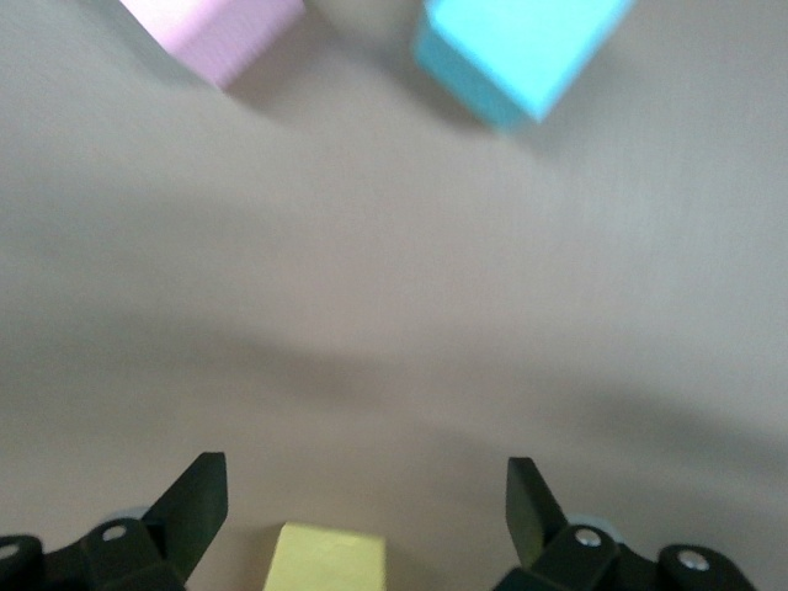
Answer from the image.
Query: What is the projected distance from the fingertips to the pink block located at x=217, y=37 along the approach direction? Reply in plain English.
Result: To be level with the pink block located at x=217, y=37, the gripper must still advance 51 mm.
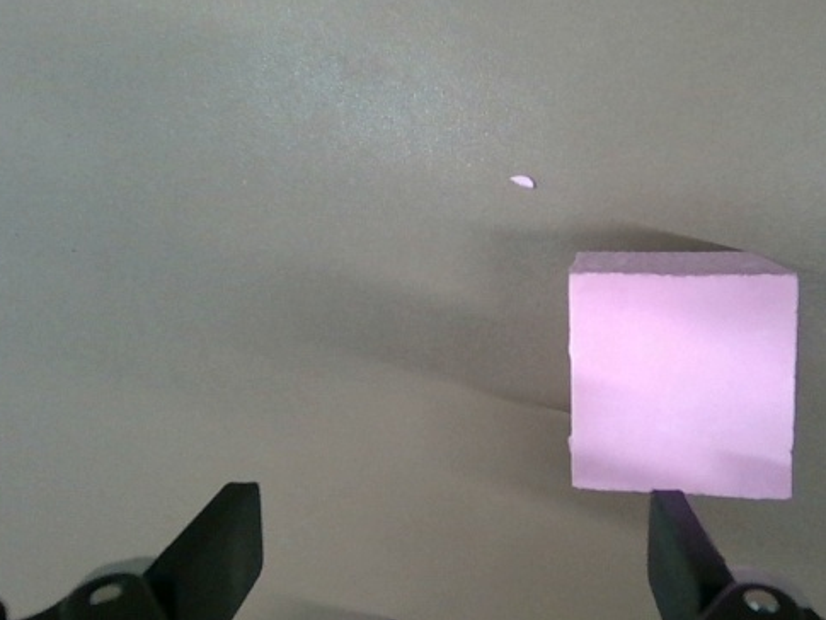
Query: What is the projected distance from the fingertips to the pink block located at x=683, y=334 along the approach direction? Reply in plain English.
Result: To be level with the pink block located at x=683, y=334, the gripper must still advance 15 mm.
